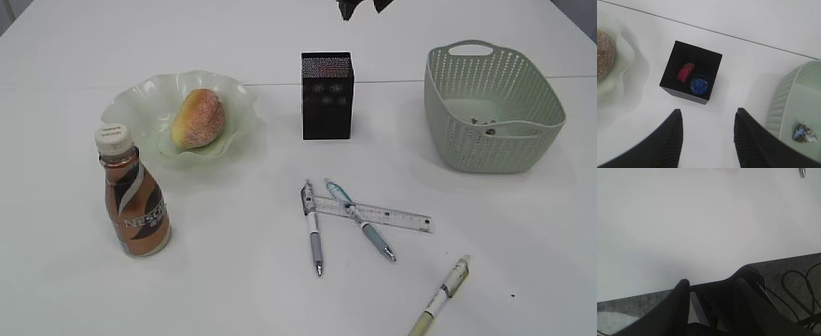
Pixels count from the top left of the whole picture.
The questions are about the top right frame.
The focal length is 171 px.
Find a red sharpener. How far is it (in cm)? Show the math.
Pixel: (685, 73)
Endpoints: (679, 80), (691, 62)
Apparent size = sqrt((691 - 679)**2 + (80 - 62)**2) = 22 px
True size ~ 3.9 cm
Depth = focal length * true size / apparent size = 171 * 3.9 / 22 = 30.3 cm
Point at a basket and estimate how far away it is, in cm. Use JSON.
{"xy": [786, 101], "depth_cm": 25.1}
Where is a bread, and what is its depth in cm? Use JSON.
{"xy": [603, 52], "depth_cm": 29.8}
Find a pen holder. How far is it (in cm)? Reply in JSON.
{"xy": [672, 57], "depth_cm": 24.3}
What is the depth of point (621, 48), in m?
0.31
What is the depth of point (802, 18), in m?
0.39
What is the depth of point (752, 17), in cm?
37.8
